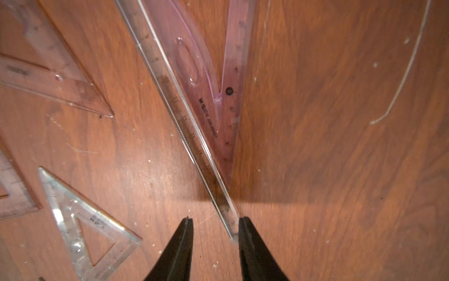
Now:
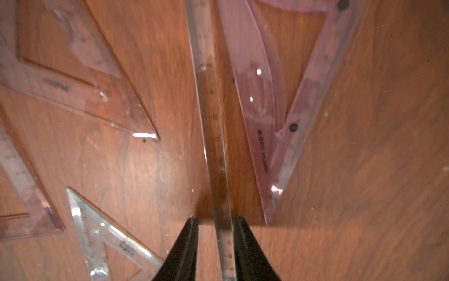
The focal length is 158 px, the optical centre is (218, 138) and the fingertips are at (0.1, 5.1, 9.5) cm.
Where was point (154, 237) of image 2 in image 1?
[121, 210]
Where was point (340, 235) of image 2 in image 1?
[290, 195]
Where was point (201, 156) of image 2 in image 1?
[151, 127]
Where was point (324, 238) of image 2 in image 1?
[276, 199]
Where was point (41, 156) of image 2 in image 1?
[13, 139]
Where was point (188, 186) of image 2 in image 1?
[145, 157]
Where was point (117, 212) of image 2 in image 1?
[85, 187]
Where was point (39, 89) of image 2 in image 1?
[5, 77]
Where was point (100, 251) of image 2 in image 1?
[75, 227]
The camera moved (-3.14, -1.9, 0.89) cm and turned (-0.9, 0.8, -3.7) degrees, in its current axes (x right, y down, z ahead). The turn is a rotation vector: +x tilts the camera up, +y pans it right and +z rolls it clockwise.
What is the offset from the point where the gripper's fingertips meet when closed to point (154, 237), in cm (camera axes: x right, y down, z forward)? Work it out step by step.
Match in image 1: (121, 210)
Lens distortion: small
With the camera's turn undone = (121, 210) rotated by (0.9, -0.8, 3.7) degrees = (114, 201)
Shift in x = 114 - 154 = -40 px
Pixels from centre = 114 - 218 = -104 px
Depth = (focal length × move right - pixels from centre × move ahead) / shift = (158 × (-3.14) - (-104) × 0.89) / (-40) = (-496.12 - (-92.56)) / (-40) = -403.56 / (-40) = 10.1 cm
Right of the camera ≈ -4.1 cm
Down from the camera ≈ 5.9 cm
From the fingertips = (right, down, depth) - fingertips = (-4.1, 5.9, 10.1) - (0.1, 5.1, 9.5) = (-4.2, 0.8, 0.6) cm
Between the fingers? maybe
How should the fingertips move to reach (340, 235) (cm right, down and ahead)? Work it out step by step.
Match in image 1: (290, 195)
Lens distortion: small
With the camera's turn undone = (290, 195) rotated by (0.9, -0.8, 3.7) degrees = (283, 196)
Shift in x = 283 - 340 = -57 px
Pixels from centre = 283 - 218 = 65 px
Depth = (focal length × move right - pixels from centre × move ahead) / shift = (158 × (-3.14) - 65 × 0.89) / (-57) = (-496.12 - 57.85) / (-57) = -553.97 / (-57) = 9.7 cm
Right of the camera ≈ 7.6 cm
Down from the camera ≈ 5.6 cm
From the fingertips = (right, down, depth) - fingertips = (7.6, 5.6, 9.7) - (0.1, 5.1, 9.5) = (7.5, 0.5, 0.2) cm
Between the fingers? no
